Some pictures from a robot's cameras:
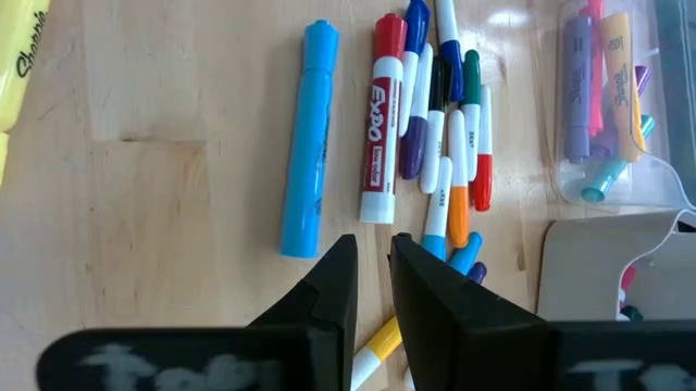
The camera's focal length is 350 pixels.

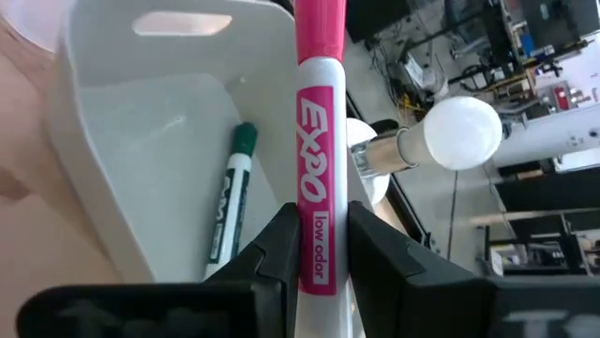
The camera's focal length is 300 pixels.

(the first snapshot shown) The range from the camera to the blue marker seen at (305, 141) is 169 millimetres.
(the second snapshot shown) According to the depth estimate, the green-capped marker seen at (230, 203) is 218 millimetres from the camera.
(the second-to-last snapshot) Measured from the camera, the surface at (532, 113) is 283 millimetres away.
